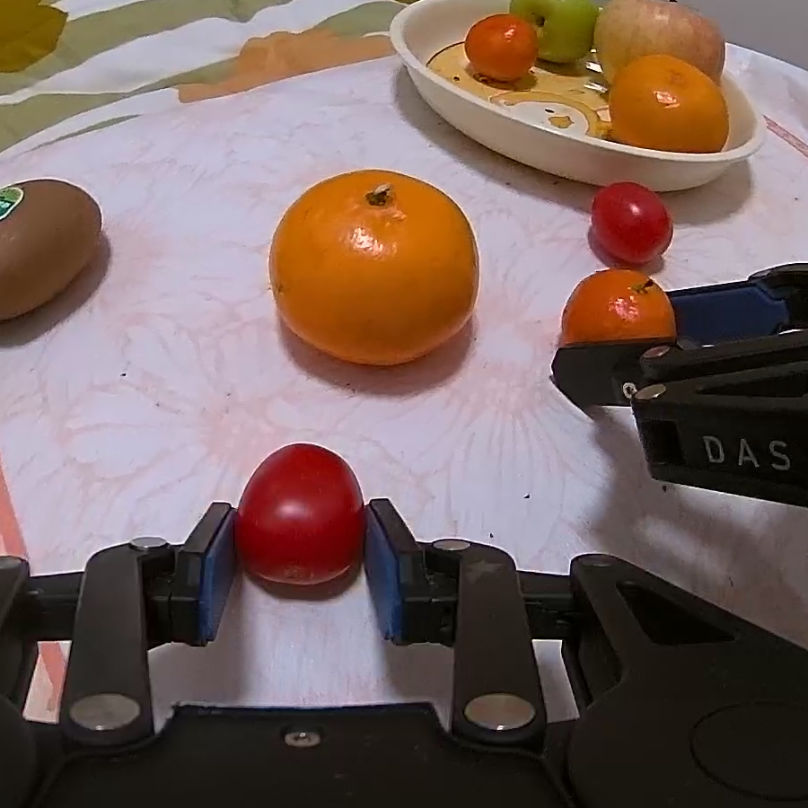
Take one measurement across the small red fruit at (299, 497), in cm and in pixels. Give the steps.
Physical size ≈ 3.2 cm
Opposite edges: (299, 443), (299, 584)
Size in the image = 584 - 443 = 141 px
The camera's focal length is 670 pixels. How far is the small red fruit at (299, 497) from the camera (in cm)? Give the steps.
Distance = focal length * physical size / size in the image = 670 * 3.2 / 141 = 15.2 cm
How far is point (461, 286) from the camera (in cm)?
18.2
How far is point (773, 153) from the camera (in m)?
0.307
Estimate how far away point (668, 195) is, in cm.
26.6
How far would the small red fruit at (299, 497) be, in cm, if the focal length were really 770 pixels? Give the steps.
Distance = focal length * physical size / size in the image = 770 * 3.2 / 141 = 17.5 cm
